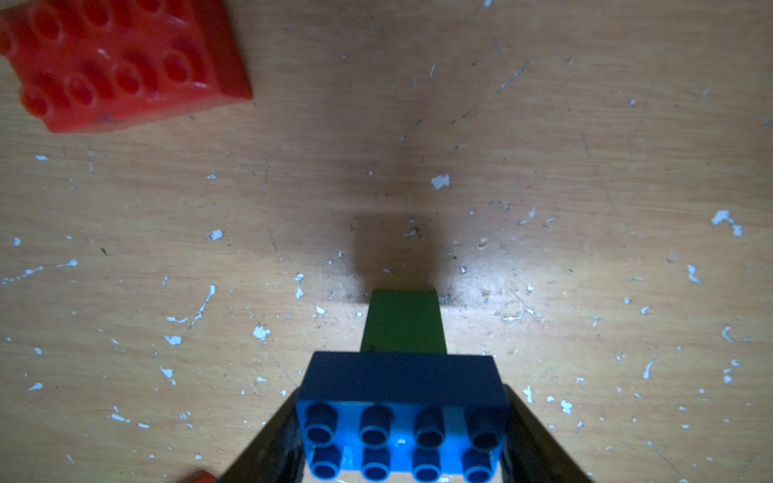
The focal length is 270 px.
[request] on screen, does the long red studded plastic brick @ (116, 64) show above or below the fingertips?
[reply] above
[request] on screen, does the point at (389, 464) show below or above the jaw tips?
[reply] below
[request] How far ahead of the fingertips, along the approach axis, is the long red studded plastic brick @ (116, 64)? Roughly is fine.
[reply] about 3 centimetres
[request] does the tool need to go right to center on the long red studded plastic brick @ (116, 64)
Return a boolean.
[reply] false
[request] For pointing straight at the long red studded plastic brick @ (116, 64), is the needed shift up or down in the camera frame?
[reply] up
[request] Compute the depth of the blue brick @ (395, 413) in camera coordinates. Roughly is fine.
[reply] about 8 centimetres
